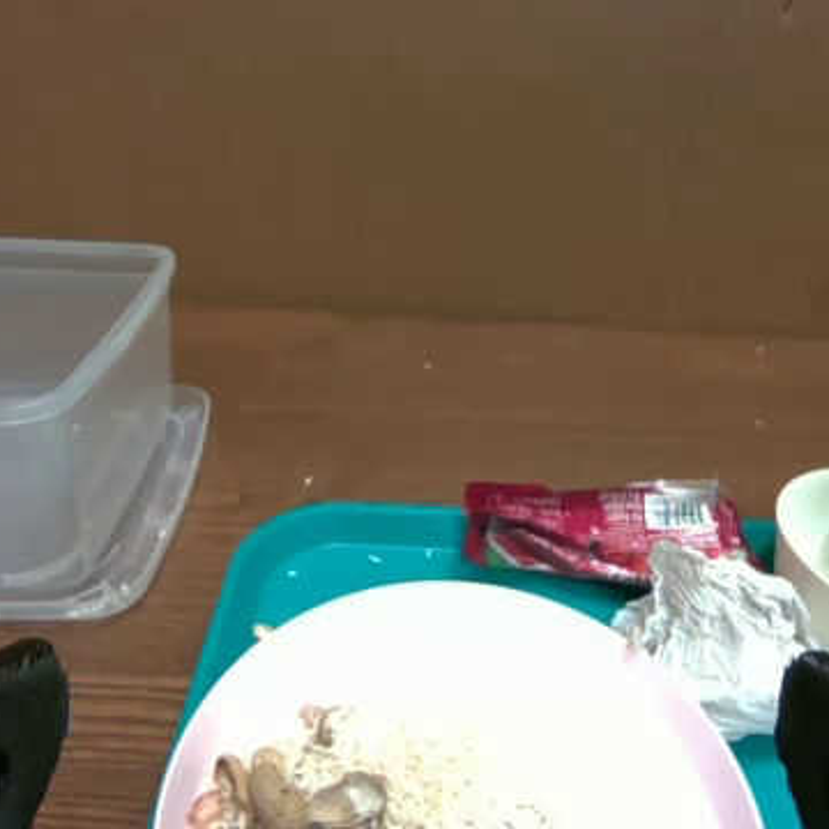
- Tell me the x, y, z offset in centimeters from the gripper's fingertips to the white tissue, along camera axes x forward, y left, z up.
= 18.5, -11.0, -4.4
